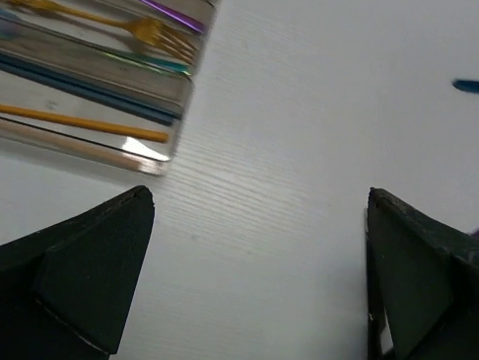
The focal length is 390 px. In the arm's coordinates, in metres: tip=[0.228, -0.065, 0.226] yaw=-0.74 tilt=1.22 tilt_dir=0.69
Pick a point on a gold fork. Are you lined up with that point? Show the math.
Gold fork: at (83, 14)
Going straight down, the gripper lands at: (184, 241)
Gap right in the image ≈ -0.112 m
Gap up in the image ≈ 0.210 m
Image right, in the arm's axes = (cos(yaw), sin(yaw)) = (cos(-0.74), sin(-0.74)) = (0.738, -0.674)
Image up, in the arm's axes = (-sin(yaw), cos(yaw)) = (0.674, 0.738)
Move = gap right * image right + gap up * image up = -0.112 * (0.738, -0.674) + 0.210 * (0.674, 0.738) = (0.059, 0.230) m
Target = tip + move = (0.228, -0.065) + (0.059, 0.230) = (0.287, 0.165) m
Distance to move = sqrt(0.059^2 + 0.230^2) = 0.237 m
Lined up (within 0.02 m)? 0.237 >= 0.02, so no
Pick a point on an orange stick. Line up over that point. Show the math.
Orange stick: at (63, 119)
Going straight down, the gripper lands at: (184, 241)
Gap right in the image ≈ -0.112 m
Gap up in the image ≈ 0.101 m
Image right, in the arm's axes = (cos(yaw), sin(yaw)) = (cos(-0.74), sin(-0.74)) = (0.738, -0.674)
Image up, in the arm's axes = (-sin(yaw), cos(yaw)) = (0.674, 0.738)
Move = gap right * image right + gap up * image up = -0.112 * (0.738, -0.674) + 0.101 * (0.674, 0.738) = (-0.015, 0.150) m
Target = tip + move = (0.228, -0.065) + (-0.015, 0.150) = (0.213, 0.085) m
Distance to move = sqrt((-0.015)^2 + 0.150^2) = 0.151 m
Lined up to begin with (within 0.02 m)? 0.151 >= 0.02, so no
